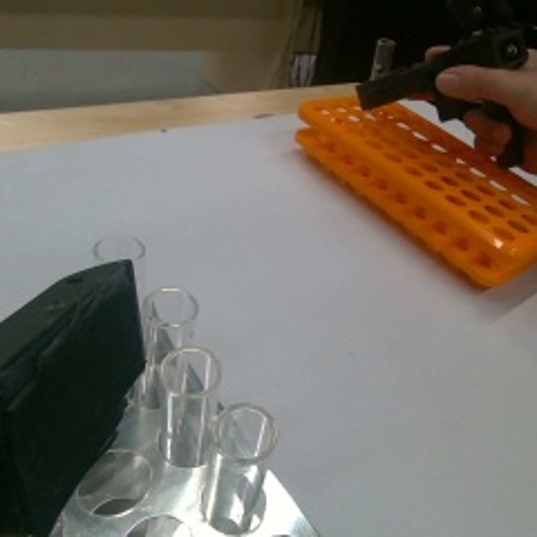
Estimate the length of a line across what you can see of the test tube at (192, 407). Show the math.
Actual span ≈ 1.7 cm
Endpoints: (162, 407), (215, 407)
Span in the image = 215 - 162 = 53 px
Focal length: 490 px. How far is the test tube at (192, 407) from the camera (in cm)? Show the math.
Depth = focal length · actual span / span in the image = 490 · 1.7 / 53 = 15.7 cm
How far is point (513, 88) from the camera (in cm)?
36.0
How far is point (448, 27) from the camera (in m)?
1.29
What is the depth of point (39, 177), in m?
0.35
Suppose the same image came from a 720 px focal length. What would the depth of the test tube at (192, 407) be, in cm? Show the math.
Depth = focal length · actual span / span in the image = 720 · 1.7 / 53 = 23.1 cm
